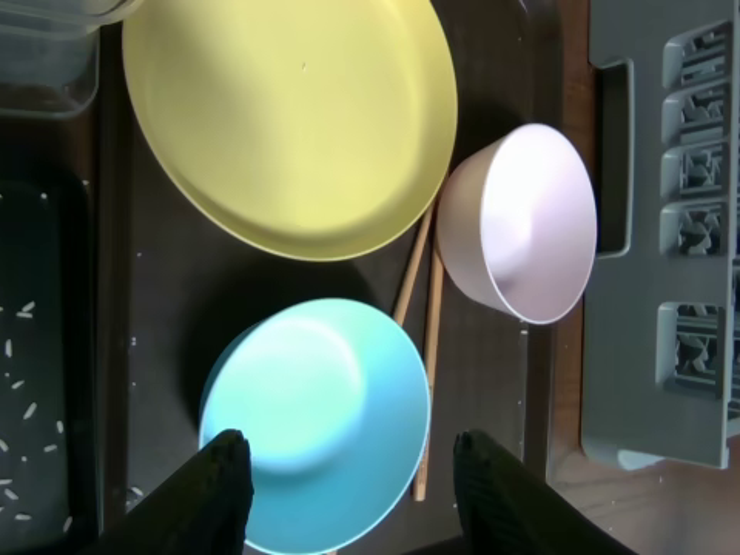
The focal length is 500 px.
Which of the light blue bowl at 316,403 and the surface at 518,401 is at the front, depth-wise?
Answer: The light blue bowl at 316,403.
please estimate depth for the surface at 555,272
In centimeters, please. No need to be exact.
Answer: About 34 centimeters.
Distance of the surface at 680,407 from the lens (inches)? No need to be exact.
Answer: About 14 inches.
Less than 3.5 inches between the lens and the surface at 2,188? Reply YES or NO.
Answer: NO.
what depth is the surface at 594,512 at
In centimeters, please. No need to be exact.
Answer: About 43 centimeters.
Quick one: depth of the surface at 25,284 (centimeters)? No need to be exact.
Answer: About 20 centimeters.
